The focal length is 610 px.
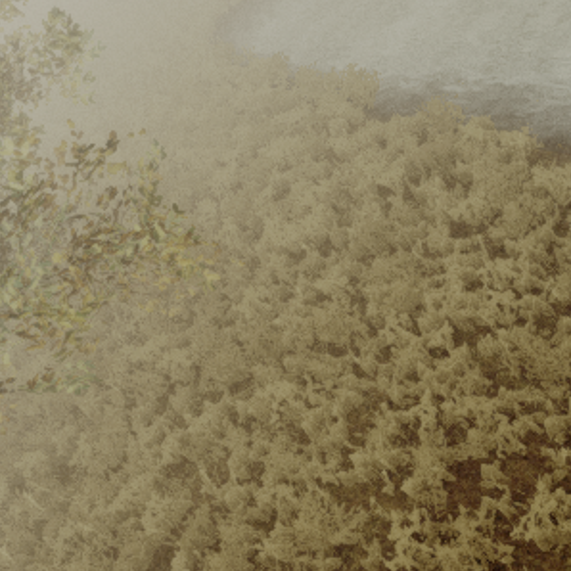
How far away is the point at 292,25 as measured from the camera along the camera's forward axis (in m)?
16.3

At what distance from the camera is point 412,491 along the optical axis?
685 centimetres

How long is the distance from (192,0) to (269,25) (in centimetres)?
597

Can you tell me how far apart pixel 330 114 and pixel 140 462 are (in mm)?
7178

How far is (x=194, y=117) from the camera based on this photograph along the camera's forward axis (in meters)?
14.5

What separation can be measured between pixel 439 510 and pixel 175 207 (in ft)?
14.2

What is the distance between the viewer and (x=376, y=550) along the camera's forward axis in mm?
6739

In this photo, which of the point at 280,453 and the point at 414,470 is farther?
the point at 280,453

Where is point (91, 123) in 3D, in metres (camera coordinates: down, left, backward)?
(-4.89, 5.88, -17.44)

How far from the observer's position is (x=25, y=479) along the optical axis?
30.4 ft

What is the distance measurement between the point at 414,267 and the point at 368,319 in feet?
3.25

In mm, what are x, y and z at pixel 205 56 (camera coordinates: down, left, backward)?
(-6787, 2369, -17202)

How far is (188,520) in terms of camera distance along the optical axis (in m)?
8.10

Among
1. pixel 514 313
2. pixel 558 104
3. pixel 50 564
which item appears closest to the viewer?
pixel 514 313

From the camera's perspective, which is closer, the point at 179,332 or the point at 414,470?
the point at 414,470

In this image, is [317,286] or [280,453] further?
[317,286]

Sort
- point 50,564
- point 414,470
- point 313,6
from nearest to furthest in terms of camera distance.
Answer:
1. point 414,470
2. point 50,564
3. point 313,6

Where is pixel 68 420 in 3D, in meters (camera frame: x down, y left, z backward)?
(2.14, 3.56, -9.98)

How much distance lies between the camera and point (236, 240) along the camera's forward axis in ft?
34.9

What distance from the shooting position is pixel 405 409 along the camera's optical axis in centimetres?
768

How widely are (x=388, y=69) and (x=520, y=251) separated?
6.13 metres

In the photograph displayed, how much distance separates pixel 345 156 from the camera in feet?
36.6

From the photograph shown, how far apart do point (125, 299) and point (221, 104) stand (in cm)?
887
